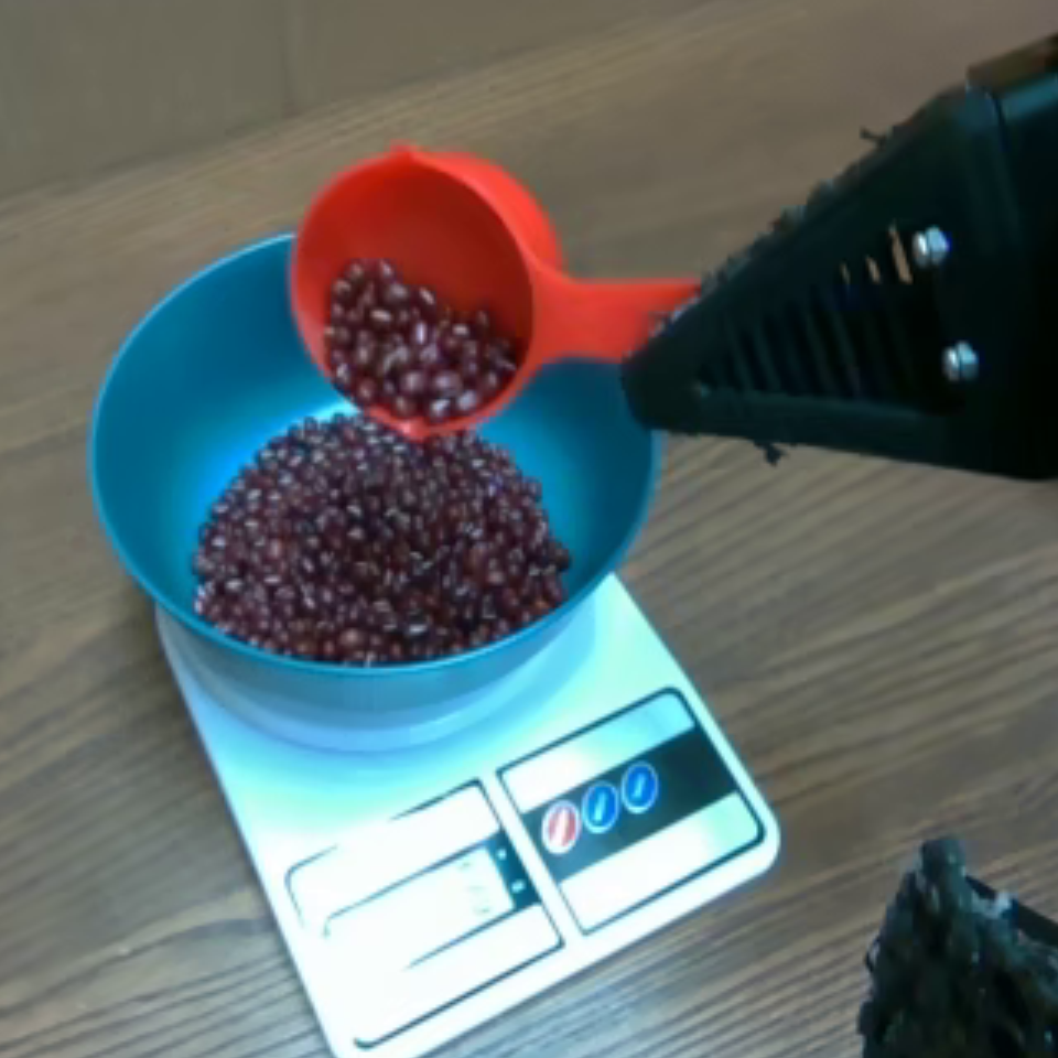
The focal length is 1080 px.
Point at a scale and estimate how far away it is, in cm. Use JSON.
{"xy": [474, 854], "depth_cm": 32.8}
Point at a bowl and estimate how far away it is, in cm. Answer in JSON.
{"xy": [209, 381], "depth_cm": 36.5}
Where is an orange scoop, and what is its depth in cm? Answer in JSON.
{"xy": [431, 209], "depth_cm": 24.0}
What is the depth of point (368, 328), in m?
0.257
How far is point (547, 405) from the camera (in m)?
0.369
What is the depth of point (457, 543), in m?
0.349
